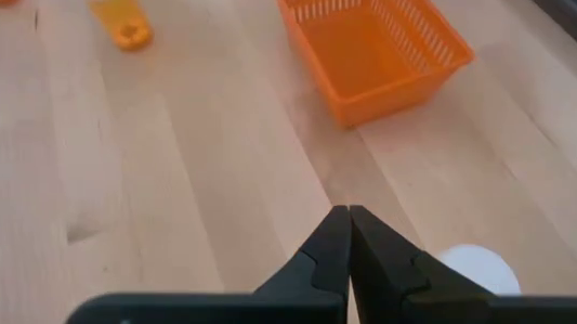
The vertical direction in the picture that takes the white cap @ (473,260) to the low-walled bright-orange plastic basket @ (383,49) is up.
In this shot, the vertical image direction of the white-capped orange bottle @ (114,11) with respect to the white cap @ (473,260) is up.
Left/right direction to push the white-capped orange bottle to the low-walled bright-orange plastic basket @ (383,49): right.
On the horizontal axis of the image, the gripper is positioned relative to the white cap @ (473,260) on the left.
